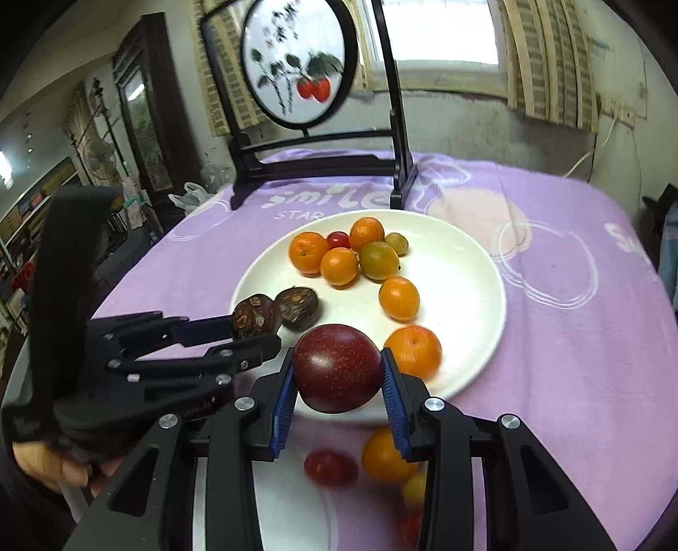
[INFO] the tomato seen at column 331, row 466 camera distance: 13.7 centimetres
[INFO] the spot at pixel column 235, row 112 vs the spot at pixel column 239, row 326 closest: the spot at pixel column 239, row 326
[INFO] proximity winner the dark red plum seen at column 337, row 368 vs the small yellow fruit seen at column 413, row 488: the dark red plum
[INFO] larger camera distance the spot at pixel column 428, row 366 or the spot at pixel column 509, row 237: the spot at pixel column 509, row 237
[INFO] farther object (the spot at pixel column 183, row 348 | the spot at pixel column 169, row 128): the spot at pixel column 169, row 128
